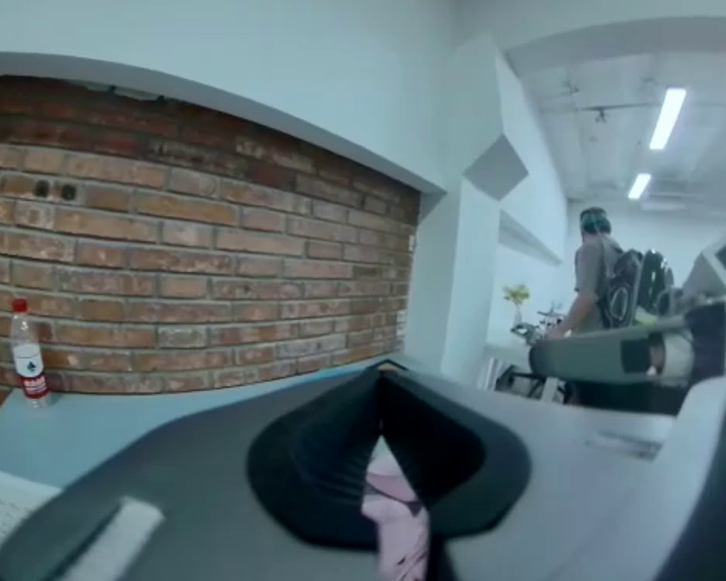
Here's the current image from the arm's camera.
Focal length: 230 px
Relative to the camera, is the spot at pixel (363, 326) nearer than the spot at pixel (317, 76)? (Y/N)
N.

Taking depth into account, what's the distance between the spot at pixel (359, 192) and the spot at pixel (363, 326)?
The real-world distance between the spot at pixel (359, 192) and the spot at pixel (363, 326) is approximately 46.2 cm.

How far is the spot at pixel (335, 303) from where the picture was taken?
The z-distance from the camera to the spot at pixel (335, 303) is 73.9 cm.

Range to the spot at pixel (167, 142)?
The camera is separated from the spot at pixel (167, 142) by 36.3 cm.

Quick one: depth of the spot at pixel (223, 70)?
In camera coordinates, the spot at pixel (223, 70) has a depth of 29.0 cm.

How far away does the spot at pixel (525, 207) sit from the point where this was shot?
The range from the camera to the spot at pixel (525, 207) is 146.5 cm.

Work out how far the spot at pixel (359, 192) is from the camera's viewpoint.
The scene depth at the spot at pixel (359, 192) is 71.2 cm.

